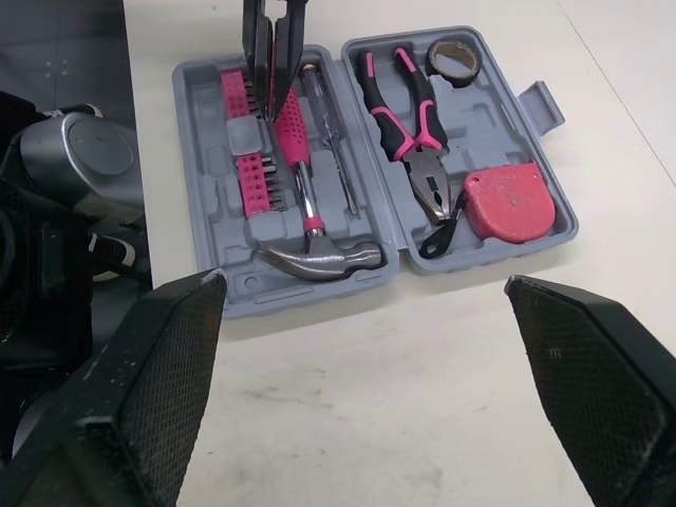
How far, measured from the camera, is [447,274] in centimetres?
27.0

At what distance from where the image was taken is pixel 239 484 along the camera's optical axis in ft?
0.73

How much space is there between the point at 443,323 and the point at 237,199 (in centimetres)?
15.4

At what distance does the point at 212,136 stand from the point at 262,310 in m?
0.13

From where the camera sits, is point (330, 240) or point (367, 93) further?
point (367, 93)

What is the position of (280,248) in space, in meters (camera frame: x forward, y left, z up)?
(0.260, 0.036, 0.005)

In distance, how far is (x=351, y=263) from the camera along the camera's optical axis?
0.26 meters

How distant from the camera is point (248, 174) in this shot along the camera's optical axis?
27.3 centimetres

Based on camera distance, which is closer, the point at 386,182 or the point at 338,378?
the point at 338,378

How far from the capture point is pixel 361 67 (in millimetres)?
316

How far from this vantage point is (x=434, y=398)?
9.60 inches

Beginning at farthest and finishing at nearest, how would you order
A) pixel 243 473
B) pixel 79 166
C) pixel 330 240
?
pixel 79 166 → pixel 330 240 → pixel 243 473

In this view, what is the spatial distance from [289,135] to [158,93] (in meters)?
0.12

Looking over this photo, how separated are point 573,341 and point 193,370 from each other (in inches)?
2.78

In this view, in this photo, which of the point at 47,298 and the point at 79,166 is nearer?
the point at 47,298

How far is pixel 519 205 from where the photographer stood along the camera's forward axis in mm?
275

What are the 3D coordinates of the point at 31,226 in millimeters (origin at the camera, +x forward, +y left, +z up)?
(286, 214, 21)

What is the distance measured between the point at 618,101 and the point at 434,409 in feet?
0.98

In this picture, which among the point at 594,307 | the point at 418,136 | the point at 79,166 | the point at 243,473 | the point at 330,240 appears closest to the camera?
the point at 594,307

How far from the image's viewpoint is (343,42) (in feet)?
1.12

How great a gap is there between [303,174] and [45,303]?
0.639ft

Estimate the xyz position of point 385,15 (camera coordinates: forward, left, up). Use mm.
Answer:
(357, -41, 210)

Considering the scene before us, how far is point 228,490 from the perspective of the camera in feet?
0.72
